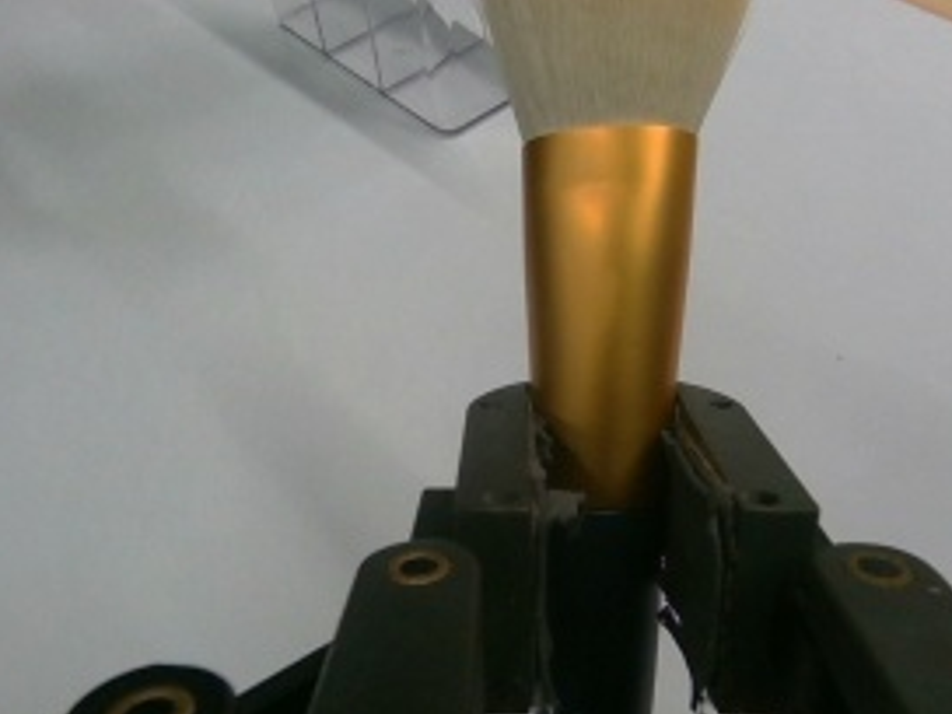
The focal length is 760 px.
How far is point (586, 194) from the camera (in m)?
0.08
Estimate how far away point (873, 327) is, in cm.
25.1
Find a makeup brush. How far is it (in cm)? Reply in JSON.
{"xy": [614, 57], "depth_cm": 7.4}
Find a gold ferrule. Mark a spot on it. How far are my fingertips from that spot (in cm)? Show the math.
Where the fingertips would meet: at (587, 460), depth ~ 11.2 cm
Gold ferrule: at (607, 176), depth ~ 7.7 cm
Ahead = object depth - fingertip depth = 7.7 - 11.2 = -3.5 cm
Right of the fingertips ~ -0.1 cm
Down from the fingertips ~ -3.1 cm
Distance = sqrt(ahead**2 + right**2 + down**2) = sqrt((-3.5)**2 + (-0.1)**2 + (-3.1)**2) = 4.7 cm
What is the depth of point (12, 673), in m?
0.19
